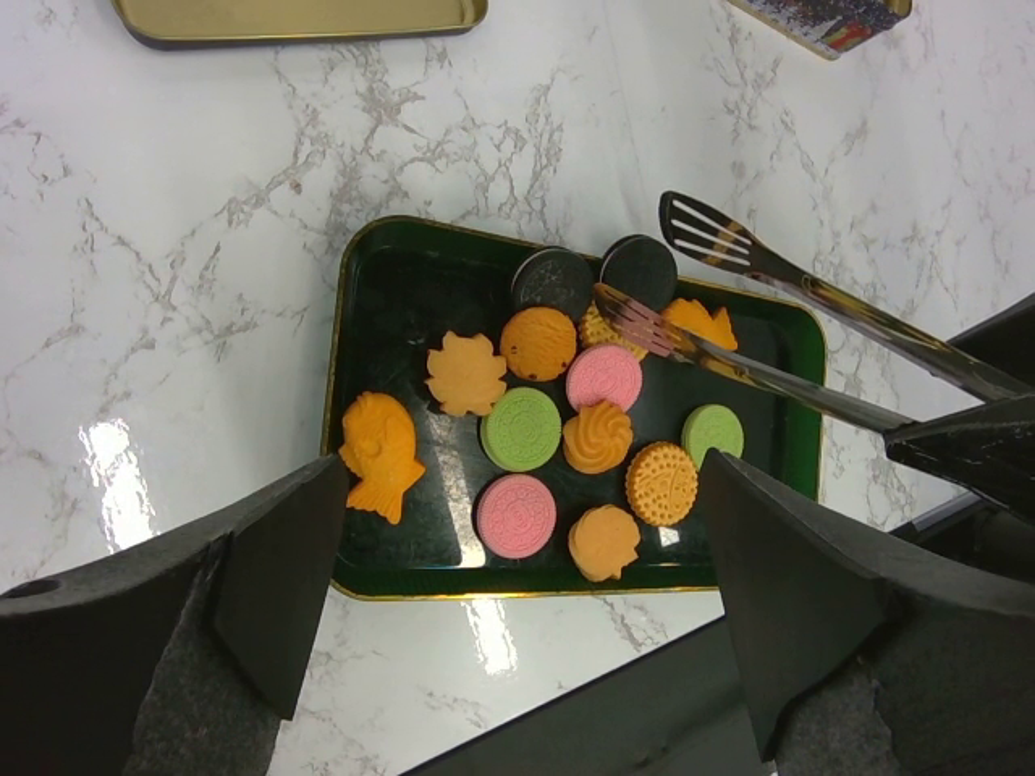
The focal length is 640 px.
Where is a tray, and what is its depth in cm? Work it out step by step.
Position in the image: (202, 31)
Edges: (125, 24), (477, 24)
Size in the image = 477 - 125 = 352 px
True size ≈ 16.4 cm
Distance from the camera = focal length · true size / size in the image = 640 · 16.4 / 352 = 29.8 cm
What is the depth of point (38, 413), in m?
0.259
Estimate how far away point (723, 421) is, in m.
0.395
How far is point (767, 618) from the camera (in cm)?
10.8
